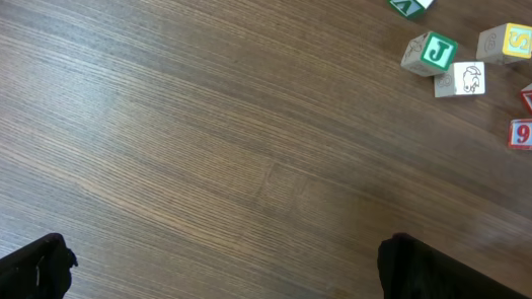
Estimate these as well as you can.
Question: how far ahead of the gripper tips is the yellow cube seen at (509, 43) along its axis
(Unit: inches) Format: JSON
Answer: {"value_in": 9.7}

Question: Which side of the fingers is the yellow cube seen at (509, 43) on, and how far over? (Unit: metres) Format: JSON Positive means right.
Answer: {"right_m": 0.267}

